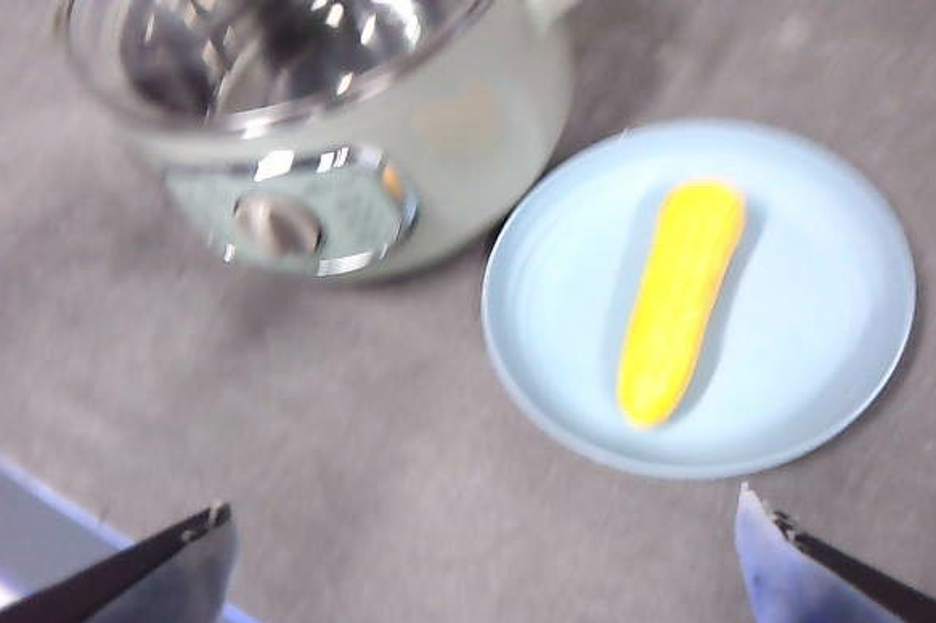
- If the gripper and the steamer were listed in the camera's left-to-right order, would the steamer come last?
- no
- In the camera's view, which direction should the gripper travel to get farther from the steamer, right or left?
- right
